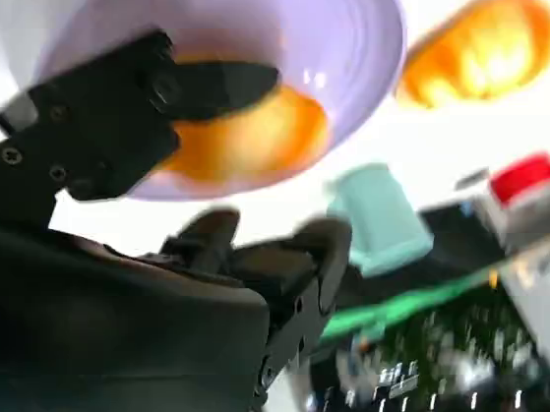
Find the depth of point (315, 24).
It's about 20.4cm away.
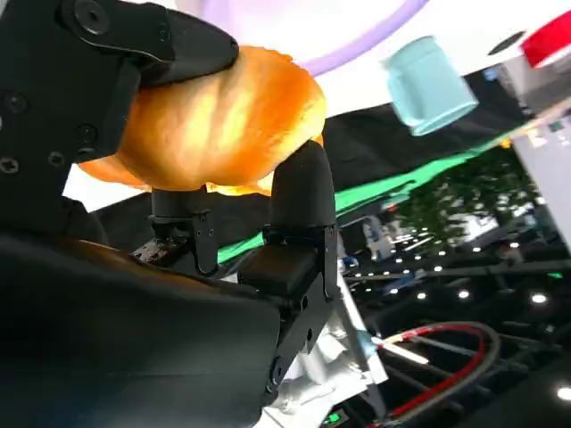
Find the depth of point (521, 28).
It's about 53.4cm away.
